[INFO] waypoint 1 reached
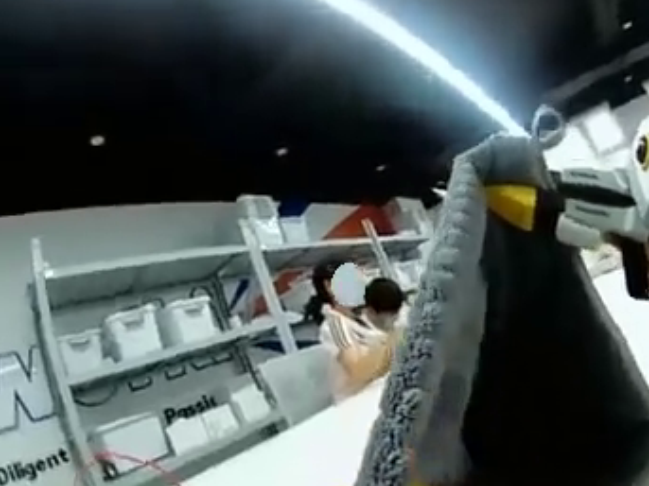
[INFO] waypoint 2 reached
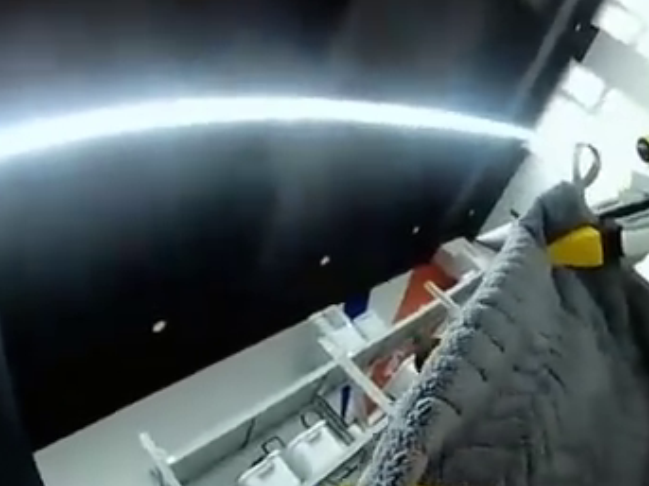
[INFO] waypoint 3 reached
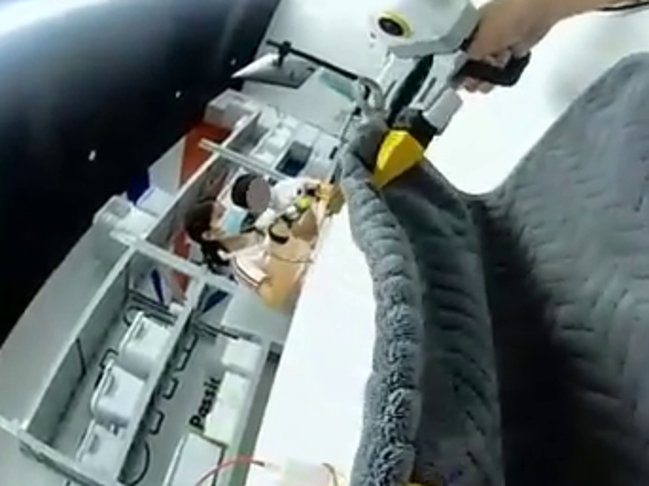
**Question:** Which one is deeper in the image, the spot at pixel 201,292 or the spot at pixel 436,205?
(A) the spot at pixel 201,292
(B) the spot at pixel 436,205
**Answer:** A

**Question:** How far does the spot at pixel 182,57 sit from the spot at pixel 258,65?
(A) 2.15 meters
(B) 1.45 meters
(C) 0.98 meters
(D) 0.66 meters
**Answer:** A

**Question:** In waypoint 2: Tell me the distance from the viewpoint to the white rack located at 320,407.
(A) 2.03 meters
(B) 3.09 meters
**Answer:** B

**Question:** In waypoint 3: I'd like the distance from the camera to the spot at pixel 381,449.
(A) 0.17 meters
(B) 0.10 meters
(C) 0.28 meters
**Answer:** B

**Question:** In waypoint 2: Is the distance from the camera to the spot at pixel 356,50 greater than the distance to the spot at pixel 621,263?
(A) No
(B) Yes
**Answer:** B

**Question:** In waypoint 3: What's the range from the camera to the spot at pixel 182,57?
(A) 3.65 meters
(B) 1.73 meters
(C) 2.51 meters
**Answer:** A

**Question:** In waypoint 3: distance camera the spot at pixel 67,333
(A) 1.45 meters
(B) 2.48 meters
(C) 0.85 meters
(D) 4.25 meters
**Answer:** B

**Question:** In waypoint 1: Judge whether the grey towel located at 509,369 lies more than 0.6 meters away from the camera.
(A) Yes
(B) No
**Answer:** B

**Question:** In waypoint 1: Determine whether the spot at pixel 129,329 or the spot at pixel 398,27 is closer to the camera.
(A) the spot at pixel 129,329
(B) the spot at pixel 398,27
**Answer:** A

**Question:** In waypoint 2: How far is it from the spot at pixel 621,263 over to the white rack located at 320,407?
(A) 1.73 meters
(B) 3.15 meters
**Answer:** B

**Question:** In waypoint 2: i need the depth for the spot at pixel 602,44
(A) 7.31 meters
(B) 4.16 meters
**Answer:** B

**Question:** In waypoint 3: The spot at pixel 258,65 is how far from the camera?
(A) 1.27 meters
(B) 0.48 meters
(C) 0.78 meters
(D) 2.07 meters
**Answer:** D

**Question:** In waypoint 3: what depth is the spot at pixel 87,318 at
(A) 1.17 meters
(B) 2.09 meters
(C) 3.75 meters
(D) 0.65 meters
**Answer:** B

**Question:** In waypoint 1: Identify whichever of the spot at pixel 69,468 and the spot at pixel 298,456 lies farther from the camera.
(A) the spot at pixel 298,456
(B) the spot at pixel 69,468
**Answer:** B

